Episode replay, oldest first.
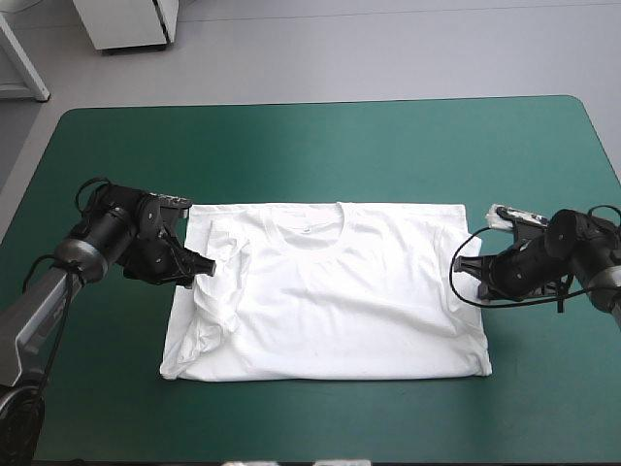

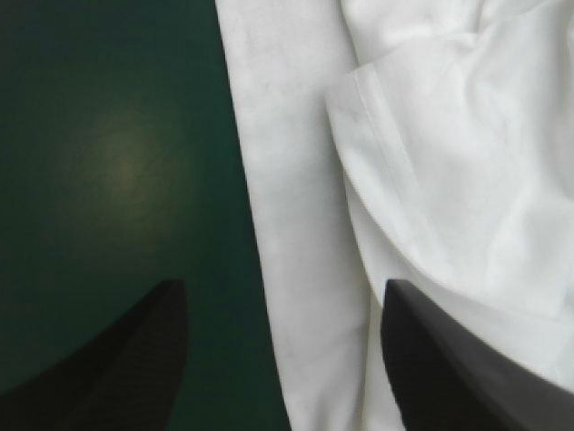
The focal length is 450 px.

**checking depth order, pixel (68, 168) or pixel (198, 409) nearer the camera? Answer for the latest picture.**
pixel (68, 168)

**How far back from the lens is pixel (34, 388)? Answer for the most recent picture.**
71 millimeters

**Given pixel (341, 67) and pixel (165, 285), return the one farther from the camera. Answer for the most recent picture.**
pixel (341, 67)

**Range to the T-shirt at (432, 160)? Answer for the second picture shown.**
156 millimeters

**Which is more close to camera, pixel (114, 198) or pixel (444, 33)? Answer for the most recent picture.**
pixel (444, 33)

